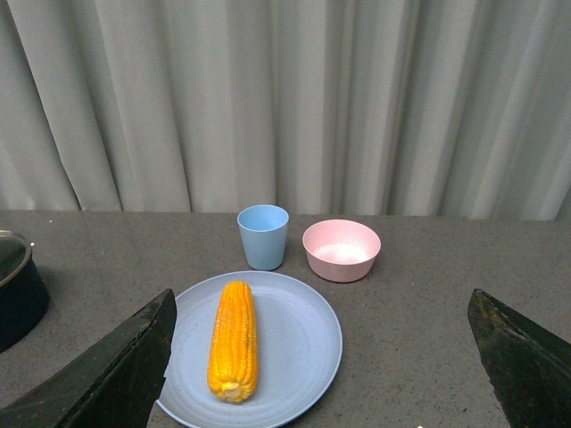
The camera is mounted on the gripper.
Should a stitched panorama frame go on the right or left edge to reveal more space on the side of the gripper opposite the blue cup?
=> Right
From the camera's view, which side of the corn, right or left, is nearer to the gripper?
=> Right
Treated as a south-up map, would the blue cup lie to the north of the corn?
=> No
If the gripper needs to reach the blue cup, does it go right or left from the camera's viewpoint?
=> Left
